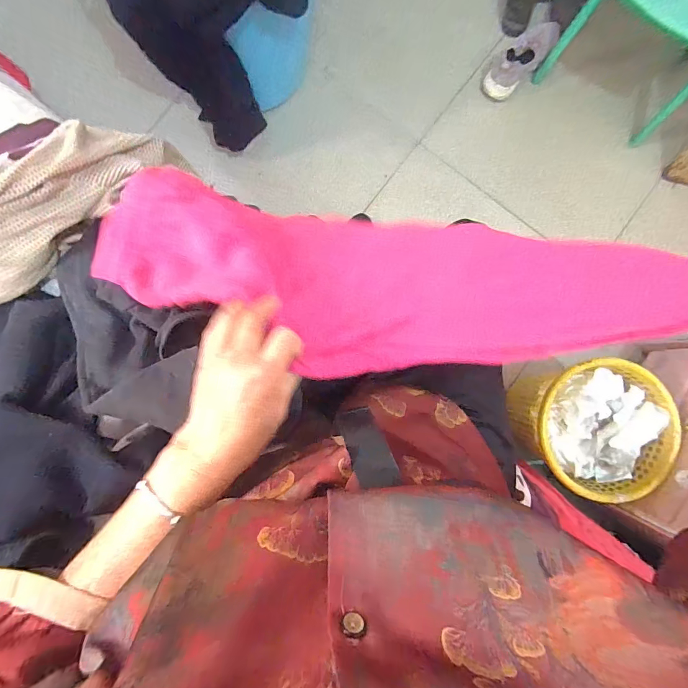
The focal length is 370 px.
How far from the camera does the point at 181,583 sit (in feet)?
0.626

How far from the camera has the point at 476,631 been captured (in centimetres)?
19.0

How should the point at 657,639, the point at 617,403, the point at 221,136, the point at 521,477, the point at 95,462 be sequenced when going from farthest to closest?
the point at 221,136 → the point at 617,403 → the point at 521,477 → the point at 95,462 → the point at 657,639

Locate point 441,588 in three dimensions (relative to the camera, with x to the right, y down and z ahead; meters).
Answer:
(0.052, 0.131, 0.200)

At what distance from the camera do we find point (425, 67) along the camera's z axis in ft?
3.359

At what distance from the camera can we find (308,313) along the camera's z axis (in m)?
0.395

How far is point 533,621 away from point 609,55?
154.9cm

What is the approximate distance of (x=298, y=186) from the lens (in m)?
0.992

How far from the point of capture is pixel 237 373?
299 mm

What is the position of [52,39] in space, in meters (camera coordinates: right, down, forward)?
(-0.772, -0.806, 0.990)

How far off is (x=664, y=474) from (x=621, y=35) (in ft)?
4.000

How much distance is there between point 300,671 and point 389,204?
0.996m

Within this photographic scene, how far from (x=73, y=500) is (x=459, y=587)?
1.008 feet

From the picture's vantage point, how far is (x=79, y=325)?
1.415 feet

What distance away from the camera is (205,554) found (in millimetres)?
204

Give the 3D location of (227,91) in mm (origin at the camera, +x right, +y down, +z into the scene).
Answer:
(-269, -584, 866)

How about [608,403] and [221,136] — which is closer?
[608,403]

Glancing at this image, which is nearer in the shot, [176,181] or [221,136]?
[176,181]

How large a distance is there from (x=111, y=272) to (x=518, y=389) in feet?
2.932

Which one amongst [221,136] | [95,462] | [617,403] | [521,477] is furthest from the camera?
[221,136]

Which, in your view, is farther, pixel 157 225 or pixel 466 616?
pixel 157 225

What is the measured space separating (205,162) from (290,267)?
0.691 metres

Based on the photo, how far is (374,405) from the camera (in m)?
0.401
